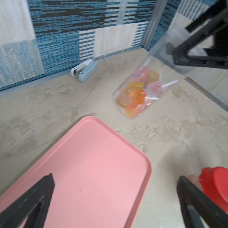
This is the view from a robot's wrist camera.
gripper approach distance the tray at pixel column 89, row 158 (meters)	0.159
side shift to align with the tilted jar at pixel column 148, row 87 (meters)	0.046 to the right
Cam-frame end effector up/down to face the tilted jar at pixel column 148, row 87	up
the tilted jar at pixel column 148, row 87 offset from the gripper tips along pointing direction (meters)	0.110
the tray at pixel column 89, row 158 offset left or right of the fingertips (meters)	0.062 to the left
